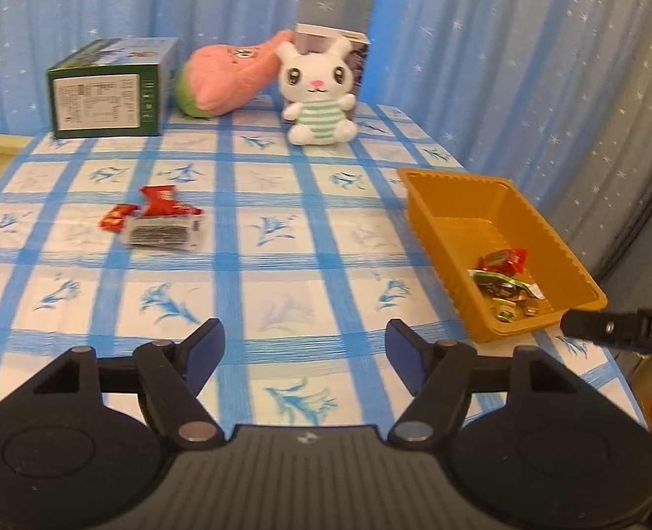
> Camera-wise, the point at (220,170) or the point at (594,224), which is closer?
The point at (220,170)
> Camera-wise, the point at (365,46) or the point at (29,151), which is closer?
The point at (29,151)
> Camera-wise, the point at (206,150) or the point at (108,4), which is closer?
The point at (206,150)
